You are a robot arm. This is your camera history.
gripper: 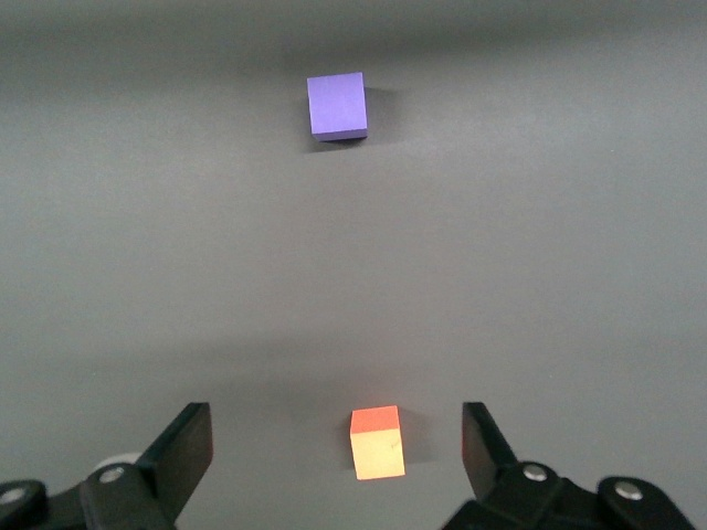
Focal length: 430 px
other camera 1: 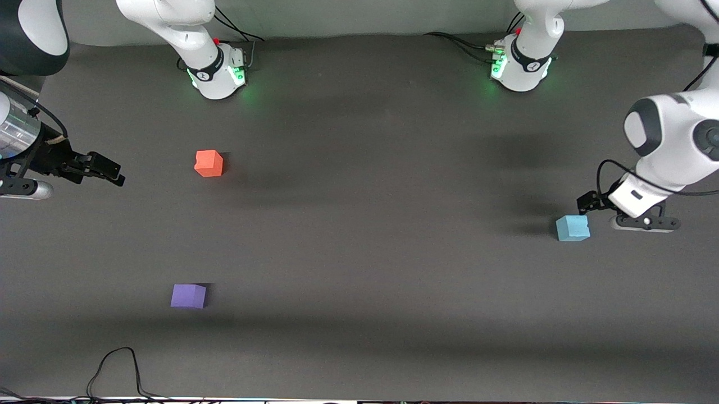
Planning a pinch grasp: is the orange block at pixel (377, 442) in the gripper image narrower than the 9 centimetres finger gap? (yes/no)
yes
